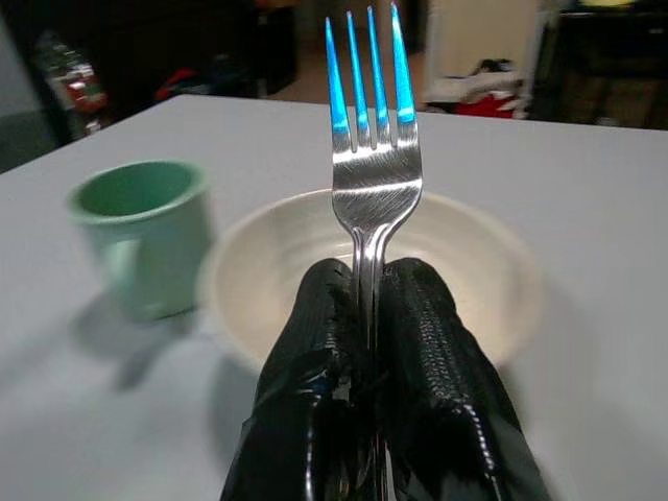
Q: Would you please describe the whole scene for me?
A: A black two-fingered gripper is holding a metal fork upright, and the tips of its tines look bright blue. Behind it, a cream-coloured bowl and a light green mug sit on a pale table. The background is dim and blurry, with some red and white items visible.
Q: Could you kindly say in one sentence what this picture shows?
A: The picture shows a fork held upright by a black gripper in front of a pale bowl, with a green mug to the left.
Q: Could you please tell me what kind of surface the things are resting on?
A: They are resting on a plain, pale grey-white tabletop.
Q: Tell me the distance from the viewpoint to the fork located at 370,145. [centimeters]
A: 12.1
Q: Of the spot at 581,415 and the spot at 348,223, which sits deeper in the scene?
A: spot at 581,415
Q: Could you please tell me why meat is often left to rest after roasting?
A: Resting helps the meat hold on to more of its juices when it is sliced.
